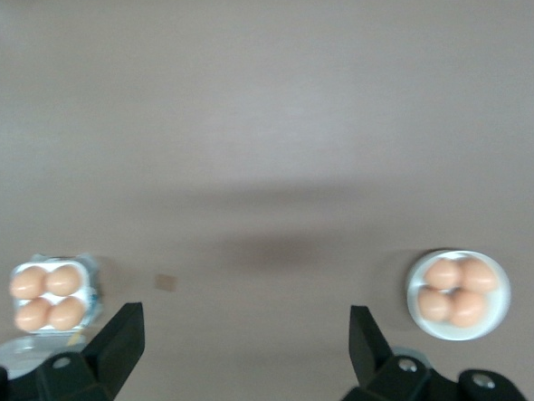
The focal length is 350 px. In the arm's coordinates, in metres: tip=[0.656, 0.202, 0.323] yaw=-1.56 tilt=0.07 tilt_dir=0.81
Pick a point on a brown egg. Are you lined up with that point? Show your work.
Brown egg: at (28, 285)
Spot straight below the gripper: (275, 213)
Error right in the picture ≈ -0.330 m
Error up in the picture ≈ -0.091 m
Picture right, in the arm's axes = (cos(yaw), sin(yaw)) = (cos(-1.56), sin(-1.56)) = (0.011, -1.000)
Picture up, in the arm's axes = (-sin(yaw), cos(yaw)) = (1.000, 0.011)
Move = error right × picture right + error up × picture up = -0.330 × (0.011, -1.000) + (-0.091) × (1.000, 0.011) = (-0.095, 0.329) m
New position = tip + move = (0.656, 0.202) + (-0.095, 0.329) = (0.561, 0.531) m
Distance to move = √((-0.095)² + 0.329²) = 0.342 m
Lined up (within 0.02 m)? 0.342 ≥ 0.02, so no
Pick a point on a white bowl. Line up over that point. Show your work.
White bowl: at (499, 299)
Spot straight below the gripper: (275, 213)
Error right in the picture ≈ 0.290 m
Error up in the picture ≈ -0.109 m
Picture right, in the arm's axes = (cos(yaw), sin(yaw)) = (cos(-1.56), sin(-1.56)) = (0.011, -1.000)
Picture up, in the arm's axes = (-sin(yaw), cos(yaw)) = (1.000, 0.011)
Move = error right × picture right + error up × picture up = 0.290 × (0.011, -1.000) + (-0.109) × (1.000, 0.011) = (-0.106, -0.291) m
New position = tip + move = (0.656, 0.202) + (-0.106, -0.291) = (0.550, -0.089) m
Distance to move = √((-0.106)² + (-0.291)²) = 0.310 m
Lined up already (within 0.02 m)? 0.310 ≥ 0.02, so no
